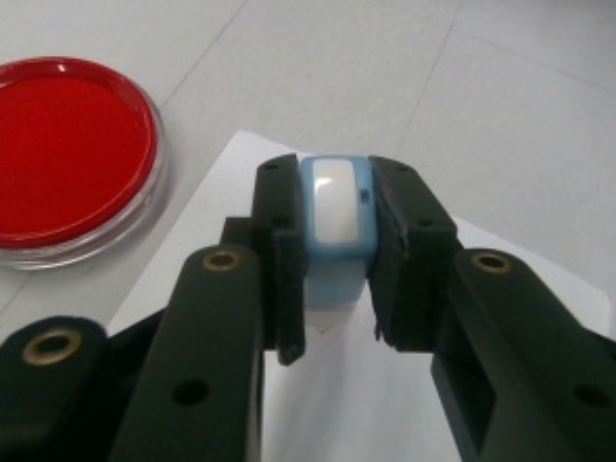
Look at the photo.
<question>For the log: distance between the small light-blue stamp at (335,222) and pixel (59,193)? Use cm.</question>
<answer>9.7</answer>
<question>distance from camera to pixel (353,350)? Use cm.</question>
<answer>14.4</answer>
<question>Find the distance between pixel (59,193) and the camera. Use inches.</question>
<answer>5.7</answer>
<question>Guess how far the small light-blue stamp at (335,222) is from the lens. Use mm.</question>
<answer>99</answer>
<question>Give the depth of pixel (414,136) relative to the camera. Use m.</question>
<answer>0.186</answer>
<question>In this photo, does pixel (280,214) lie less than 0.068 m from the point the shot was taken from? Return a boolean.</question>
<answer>False</answer>
